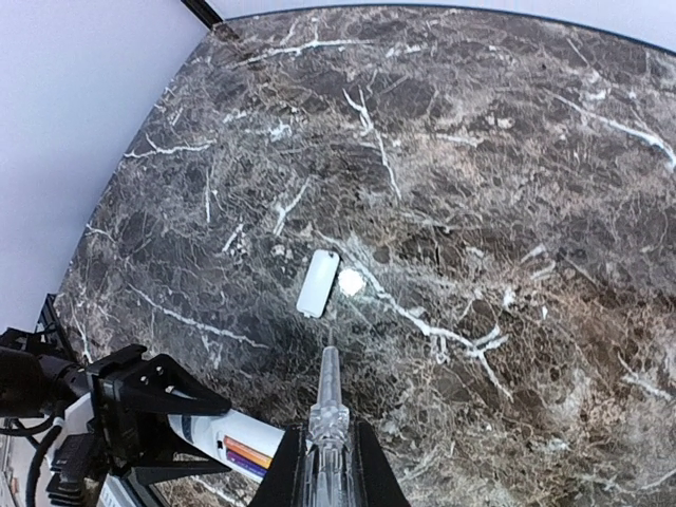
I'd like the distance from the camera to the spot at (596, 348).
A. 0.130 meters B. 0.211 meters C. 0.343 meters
B.

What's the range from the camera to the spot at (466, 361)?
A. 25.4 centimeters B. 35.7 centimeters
A.

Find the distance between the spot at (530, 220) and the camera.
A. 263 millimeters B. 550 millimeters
A.

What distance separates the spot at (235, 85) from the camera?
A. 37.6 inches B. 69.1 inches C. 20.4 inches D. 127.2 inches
C.

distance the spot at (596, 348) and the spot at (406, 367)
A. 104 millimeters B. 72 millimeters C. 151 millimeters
C.

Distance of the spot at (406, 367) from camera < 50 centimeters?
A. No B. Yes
B.

